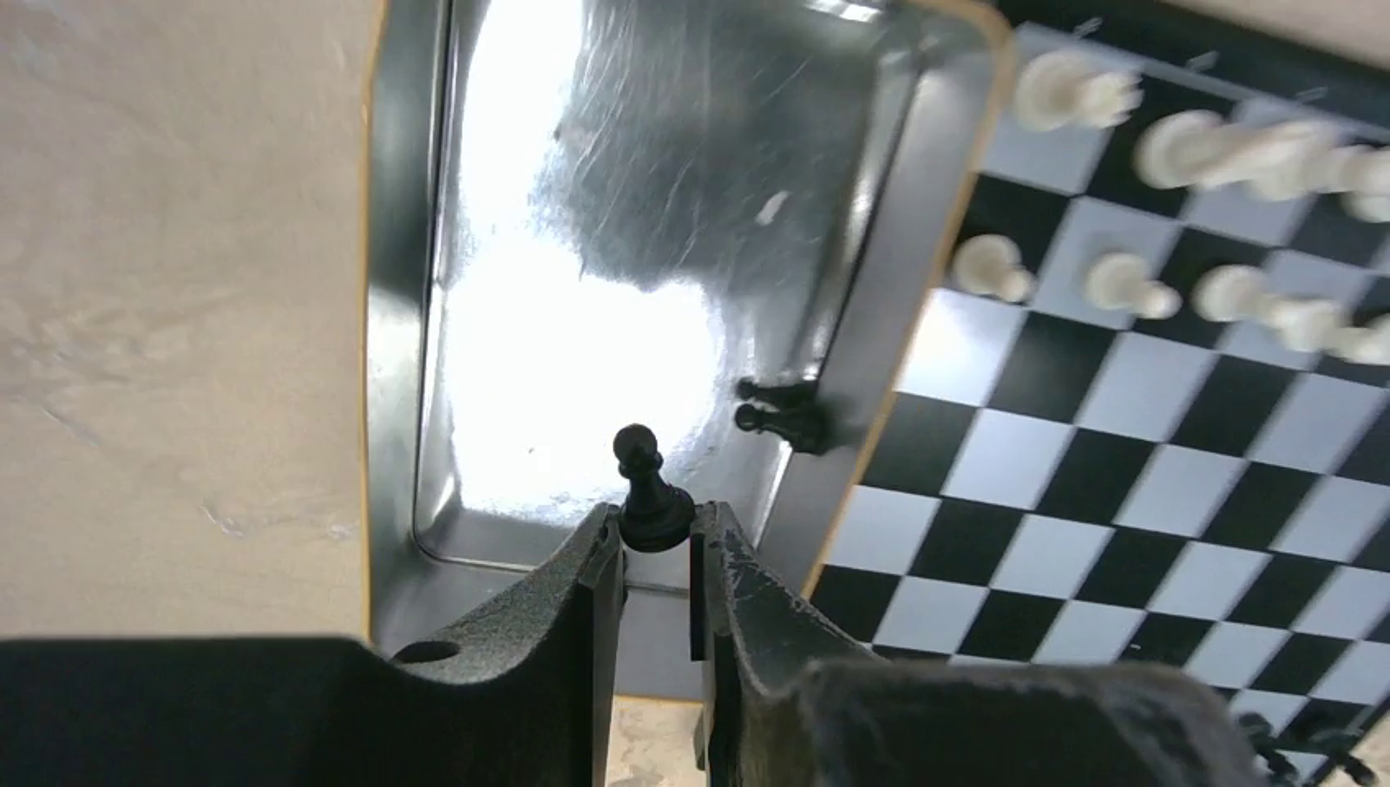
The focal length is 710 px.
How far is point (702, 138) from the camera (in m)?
0.18
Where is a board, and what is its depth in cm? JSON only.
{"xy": [1117, 507], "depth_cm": 22.8}
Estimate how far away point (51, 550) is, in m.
0.23
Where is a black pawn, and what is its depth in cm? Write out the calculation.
Location: (658, 507)
Edge pixels: (650, 430), (659, 549)
Apparent span = √((659 - 650)² + (549 - 430)²) = 119 px
Real span ≈ 2.3 cm
Depth = focal length × real span / apparent span = 710 × 2.3 / 119 = 13.7 cm
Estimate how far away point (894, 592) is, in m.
0.24
